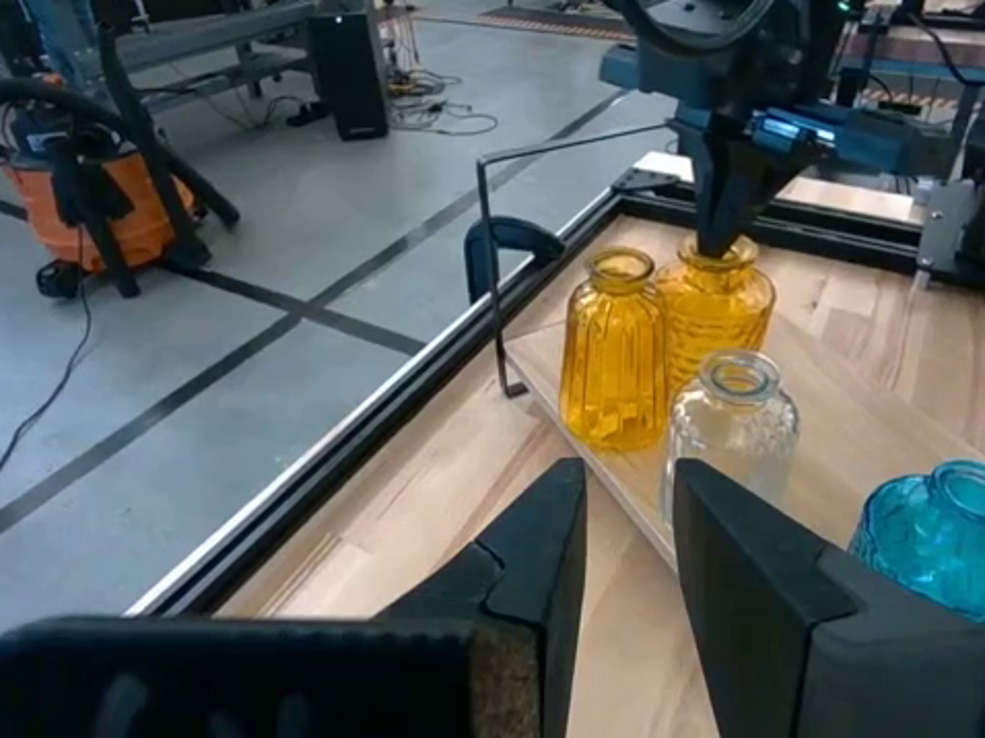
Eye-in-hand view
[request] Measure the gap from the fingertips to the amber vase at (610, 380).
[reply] About 260mm
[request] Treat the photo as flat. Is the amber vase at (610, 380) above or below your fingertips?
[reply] Above
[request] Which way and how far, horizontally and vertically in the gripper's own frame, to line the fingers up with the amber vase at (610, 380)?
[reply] Right 8mm and down 75mm
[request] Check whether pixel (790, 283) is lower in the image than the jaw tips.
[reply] No
